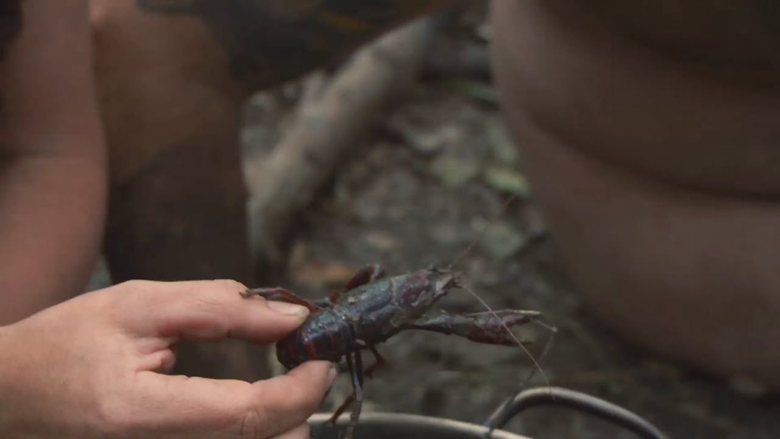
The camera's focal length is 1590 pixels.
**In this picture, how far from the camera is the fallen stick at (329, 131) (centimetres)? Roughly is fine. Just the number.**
162

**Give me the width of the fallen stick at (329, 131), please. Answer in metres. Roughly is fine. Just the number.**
0.07

